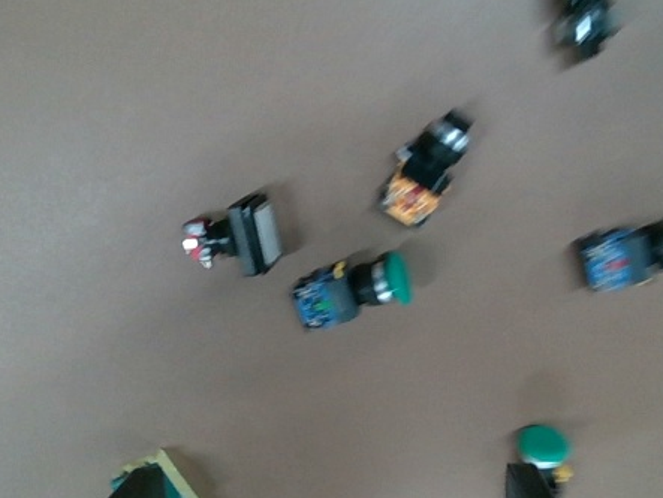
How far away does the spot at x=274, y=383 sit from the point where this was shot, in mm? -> That's 457 mm.
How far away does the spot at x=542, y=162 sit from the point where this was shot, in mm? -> That's 381 mm.
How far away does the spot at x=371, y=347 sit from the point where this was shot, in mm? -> That's 439 mm.
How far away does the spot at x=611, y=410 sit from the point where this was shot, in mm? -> That's 436 mm.
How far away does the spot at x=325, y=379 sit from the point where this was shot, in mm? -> That's 452 mm.
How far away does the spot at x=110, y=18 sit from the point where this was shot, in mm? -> That's 383 mm.
